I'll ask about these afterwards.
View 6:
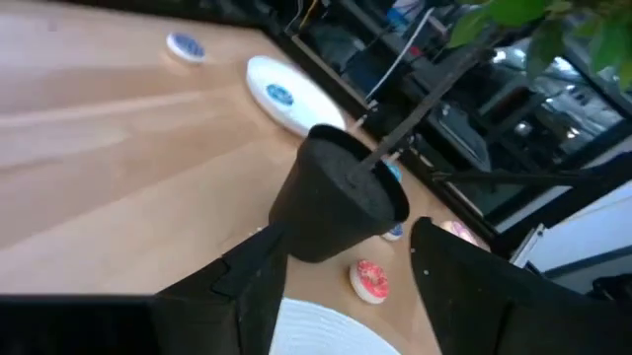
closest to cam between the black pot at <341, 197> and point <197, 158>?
The black pot at <341, 197>.
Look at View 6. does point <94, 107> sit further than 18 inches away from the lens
No.
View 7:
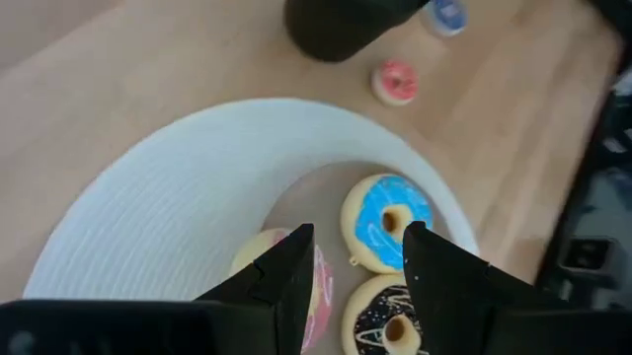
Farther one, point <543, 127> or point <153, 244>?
Point <543, 127>.
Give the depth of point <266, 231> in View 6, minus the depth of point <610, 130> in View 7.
-15.3 inches.
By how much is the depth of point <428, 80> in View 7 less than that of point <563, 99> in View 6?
86.1 inches.
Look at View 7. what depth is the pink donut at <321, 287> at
9.3 inches.
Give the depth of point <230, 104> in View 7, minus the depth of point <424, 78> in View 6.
-15.6 inches.
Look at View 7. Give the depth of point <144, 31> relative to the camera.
10.0 inches.
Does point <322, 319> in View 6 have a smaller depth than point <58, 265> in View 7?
No.
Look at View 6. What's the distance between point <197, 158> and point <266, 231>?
10.1 inches.
